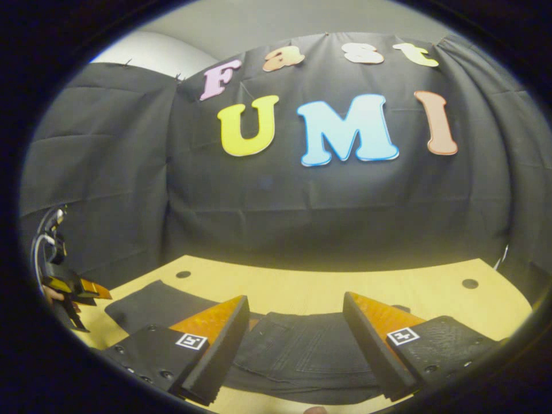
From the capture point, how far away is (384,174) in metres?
0.551

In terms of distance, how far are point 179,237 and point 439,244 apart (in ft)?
4.270

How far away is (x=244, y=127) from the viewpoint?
2.538 feet

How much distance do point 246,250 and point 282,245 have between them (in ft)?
0.615

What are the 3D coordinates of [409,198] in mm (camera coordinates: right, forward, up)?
(443, 521, 46)

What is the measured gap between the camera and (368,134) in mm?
554

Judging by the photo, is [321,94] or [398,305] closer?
[398,305]

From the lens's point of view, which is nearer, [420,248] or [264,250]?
[420,248]

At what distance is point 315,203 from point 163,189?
945mm

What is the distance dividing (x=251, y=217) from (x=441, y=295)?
74.7cm

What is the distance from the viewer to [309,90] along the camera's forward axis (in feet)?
2.057

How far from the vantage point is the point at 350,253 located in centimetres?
63.0

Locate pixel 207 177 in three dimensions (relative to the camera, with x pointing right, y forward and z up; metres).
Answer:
(-0.338, 0.887, 0.172)

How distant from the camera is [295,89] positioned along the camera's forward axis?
65.1cm

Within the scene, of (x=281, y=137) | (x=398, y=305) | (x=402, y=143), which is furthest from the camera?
(x=281, y=137)

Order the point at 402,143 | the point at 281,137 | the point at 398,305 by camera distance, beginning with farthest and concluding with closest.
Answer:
the point at 281,137 > the point at 402,143 > the point at 398,305

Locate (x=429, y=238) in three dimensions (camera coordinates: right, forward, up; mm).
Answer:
(536, 494, -111)

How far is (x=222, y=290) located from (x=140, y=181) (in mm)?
948

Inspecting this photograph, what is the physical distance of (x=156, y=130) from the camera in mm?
966

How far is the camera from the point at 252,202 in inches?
30.96

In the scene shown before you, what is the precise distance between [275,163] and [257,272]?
0.464 meters

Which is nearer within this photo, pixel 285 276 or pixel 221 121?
pixel 285 276

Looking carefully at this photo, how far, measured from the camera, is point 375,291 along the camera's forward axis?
38.7cm
